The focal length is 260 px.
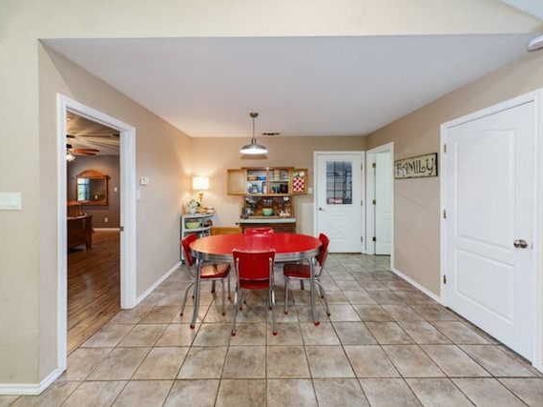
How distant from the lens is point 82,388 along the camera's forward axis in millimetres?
1777

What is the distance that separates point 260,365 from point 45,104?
2.37 meters

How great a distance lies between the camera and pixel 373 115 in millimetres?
3557

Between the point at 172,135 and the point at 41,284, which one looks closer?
the point at 41,284

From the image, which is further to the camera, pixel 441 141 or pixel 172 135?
pixel 172 135

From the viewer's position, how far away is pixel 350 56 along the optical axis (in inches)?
77.5

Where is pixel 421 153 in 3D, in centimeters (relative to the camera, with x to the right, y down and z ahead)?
(192, -63, 316)

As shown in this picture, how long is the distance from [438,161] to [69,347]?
4012 mm

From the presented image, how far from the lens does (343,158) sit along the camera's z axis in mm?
4985

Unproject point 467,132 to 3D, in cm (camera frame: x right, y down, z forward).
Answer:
(193, -69, 241)

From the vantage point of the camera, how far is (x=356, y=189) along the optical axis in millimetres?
4963

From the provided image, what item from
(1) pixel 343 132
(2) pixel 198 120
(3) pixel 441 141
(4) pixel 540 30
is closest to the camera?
(4) pixel 540 30

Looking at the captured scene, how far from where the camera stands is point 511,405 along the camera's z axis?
1480mm

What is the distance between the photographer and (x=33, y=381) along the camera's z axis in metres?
1.77

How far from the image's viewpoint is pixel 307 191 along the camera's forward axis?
4.96 meters

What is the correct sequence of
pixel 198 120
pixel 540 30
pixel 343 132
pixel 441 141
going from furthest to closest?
1. pixel 343 132
2. pixel 198 120
3. pixel 441 141
4. pixel 540 30

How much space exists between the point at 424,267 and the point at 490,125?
1798 millimetres

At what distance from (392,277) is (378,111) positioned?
7.82 ft

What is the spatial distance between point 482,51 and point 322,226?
11.8 ft

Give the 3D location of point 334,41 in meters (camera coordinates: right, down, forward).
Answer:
(0.45, -1.15, 1.78)

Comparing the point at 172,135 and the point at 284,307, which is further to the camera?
the point at 172,135

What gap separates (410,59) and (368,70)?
33 centimetres

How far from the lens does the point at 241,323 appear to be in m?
2.50
